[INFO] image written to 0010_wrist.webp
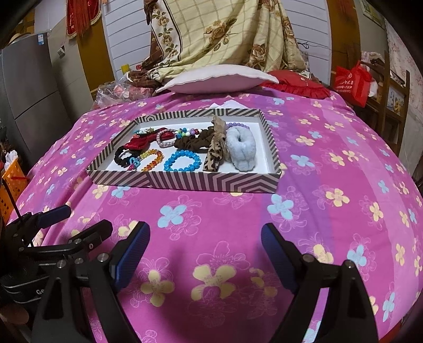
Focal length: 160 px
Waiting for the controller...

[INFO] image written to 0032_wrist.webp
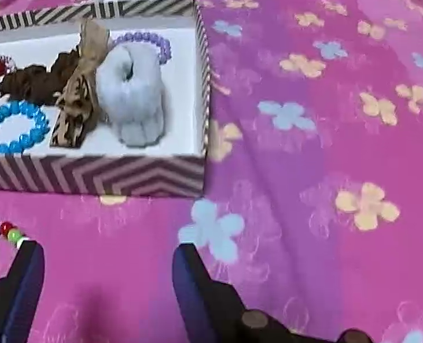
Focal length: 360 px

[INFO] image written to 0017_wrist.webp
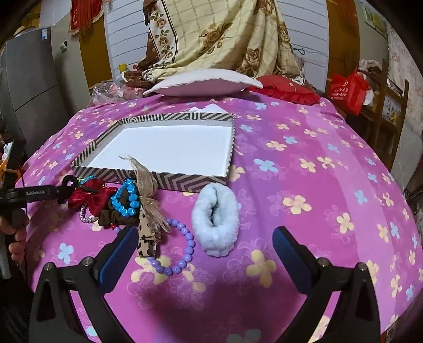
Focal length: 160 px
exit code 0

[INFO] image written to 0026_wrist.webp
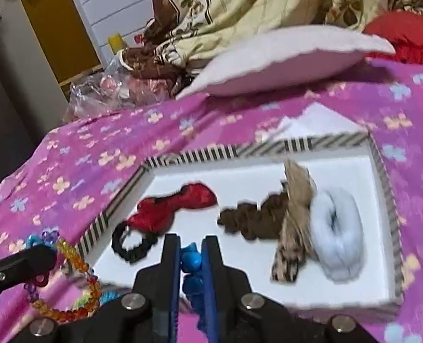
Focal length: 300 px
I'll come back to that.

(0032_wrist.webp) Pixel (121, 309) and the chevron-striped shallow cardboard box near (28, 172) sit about 10 cm from each other.
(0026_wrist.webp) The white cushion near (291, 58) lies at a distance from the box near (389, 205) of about 35 cm.
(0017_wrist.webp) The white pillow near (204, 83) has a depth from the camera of 49 cm.
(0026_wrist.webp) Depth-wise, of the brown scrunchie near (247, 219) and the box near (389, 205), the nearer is the box.
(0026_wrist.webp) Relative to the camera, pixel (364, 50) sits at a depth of 44 cm.
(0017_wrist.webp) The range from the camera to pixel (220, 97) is 57 cm.
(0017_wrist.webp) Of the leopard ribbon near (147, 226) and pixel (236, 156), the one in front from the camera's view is the leopard ribbon near (147, 226).
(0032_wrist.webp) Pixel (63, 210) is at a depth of 20 cm.
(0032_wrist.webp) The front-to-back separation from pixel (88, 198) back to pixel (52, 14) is 12 cm.
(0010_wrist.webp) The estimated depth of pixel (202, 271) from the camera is 15 cm.
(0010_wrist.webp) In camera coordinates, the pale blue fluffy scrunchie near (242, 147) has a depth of 21 cm.
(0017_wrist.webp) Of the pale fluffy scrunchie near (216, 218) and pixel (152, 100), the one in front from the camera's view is the pale fluffy scrunchie near (216, 218).
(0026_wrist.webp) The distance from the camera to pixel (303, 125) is 44 cm.
